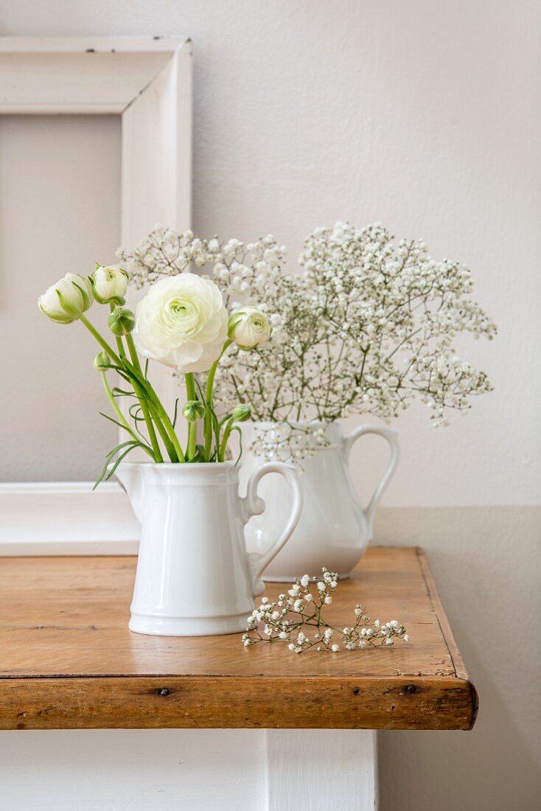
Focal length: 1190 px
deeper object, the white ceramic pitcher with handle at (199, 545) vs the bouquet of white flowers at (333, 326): bouquet of white flowers
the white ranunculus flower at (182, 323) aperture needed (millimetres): 78
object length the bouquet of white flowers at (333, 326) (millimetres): 360
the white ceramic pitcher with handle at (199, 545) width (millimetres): 148
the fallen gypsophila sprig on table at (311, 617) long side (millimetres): 127
